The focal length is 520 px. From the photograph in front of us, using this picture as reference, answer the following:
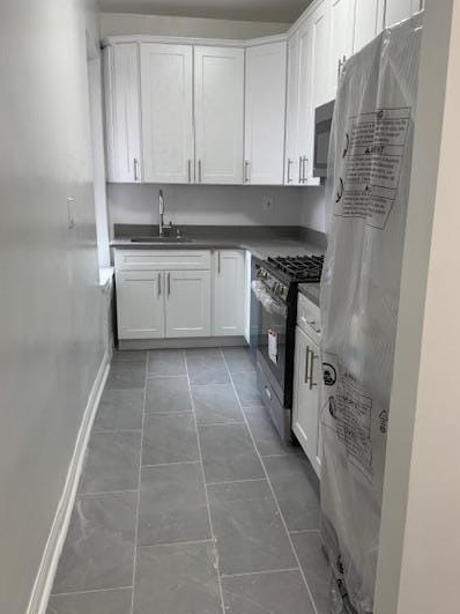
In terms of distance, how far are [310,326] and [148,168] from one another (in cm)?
249

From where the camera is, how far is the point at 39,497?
67.7 inches

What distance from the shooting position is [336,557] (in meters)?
1.69

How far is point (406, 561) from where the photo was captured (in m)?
1.06

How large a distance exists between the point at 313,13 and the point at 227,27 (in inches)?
50.5

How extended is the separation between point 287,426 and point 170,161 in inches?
98.1

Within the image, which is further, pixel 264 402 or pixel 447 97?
pixel 264 402

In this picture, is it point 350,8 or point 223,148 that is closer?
point 350,8

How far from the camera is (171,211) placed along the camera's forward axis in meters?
4.61

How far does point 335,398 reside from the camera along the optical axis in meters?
1.63

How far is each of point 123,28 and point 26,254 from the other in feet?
11.2

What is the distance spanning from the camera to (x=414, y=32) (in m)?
1.18

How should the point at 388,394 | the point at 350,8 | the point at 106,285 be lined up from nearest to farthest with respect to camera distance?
the point at 388,394, the point at 350,8, the point at 106,285

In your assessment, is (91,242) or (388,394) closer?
(388,394)

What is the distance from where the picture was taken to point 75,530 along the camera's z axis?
208cm

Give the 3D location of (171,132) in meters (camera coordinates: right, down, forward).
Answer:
(-0.47, -1.40, 4.16)

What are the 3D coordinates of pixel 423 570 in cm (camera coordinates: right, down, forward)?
(40, 55, 107)

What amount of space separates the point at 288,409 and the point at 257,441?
11.3 inches

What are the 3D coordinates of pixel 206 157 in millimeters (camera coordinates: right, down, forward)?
(-193, -1221, 4239)

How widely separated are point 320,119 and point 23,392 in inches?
79.7

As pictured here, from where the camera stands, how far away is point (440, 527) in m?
1.05

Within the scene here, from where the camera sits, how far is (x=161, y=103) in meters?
4.10

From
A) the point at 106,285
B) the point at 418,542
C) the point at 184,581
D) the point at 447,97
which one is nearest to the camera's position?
the point at 447,97
